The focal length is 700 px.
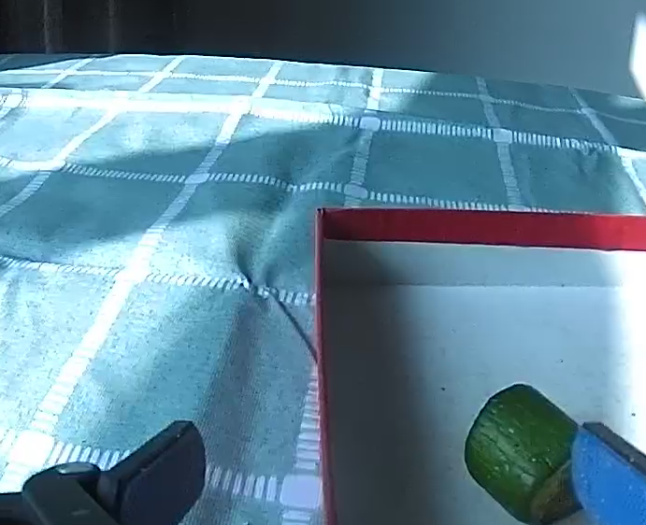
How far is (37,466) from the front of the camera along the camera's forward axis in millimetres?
199

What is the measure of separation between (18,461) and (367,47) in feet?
3.54

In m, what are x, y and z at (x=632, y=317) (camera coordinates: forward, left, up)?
(0.277, -0.132, -0.024)

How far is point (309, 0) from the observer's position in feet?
3.83

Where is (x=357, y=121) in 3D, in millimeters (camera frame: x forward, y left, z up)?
(466, -23, 95)

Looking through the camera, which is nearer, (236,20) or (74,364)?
(74,364)

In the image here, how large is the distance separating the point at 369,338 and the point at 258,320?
0.143ft

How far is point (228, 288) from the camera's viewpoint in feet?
0.95

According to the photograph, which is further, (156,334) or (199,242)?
(199,242)

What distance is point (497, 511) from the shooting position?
19.2 centimetres

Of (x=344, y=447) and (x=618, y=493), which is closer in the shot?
(x=618, y=493)

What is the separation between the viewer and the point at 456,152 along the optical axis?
0.44 metres

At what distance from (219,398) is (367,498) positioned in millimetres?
62

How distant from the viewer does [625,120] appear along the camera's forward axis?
1.753 ft

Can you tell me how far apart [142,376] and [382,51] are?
102.2 cm

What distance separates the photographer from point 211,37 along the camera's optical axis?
4.157ft

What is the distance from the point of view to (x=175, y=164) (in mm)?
396

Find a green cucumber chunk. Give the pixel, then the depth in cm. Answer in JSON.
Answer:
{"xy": [521, 454], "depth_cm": 17.8}
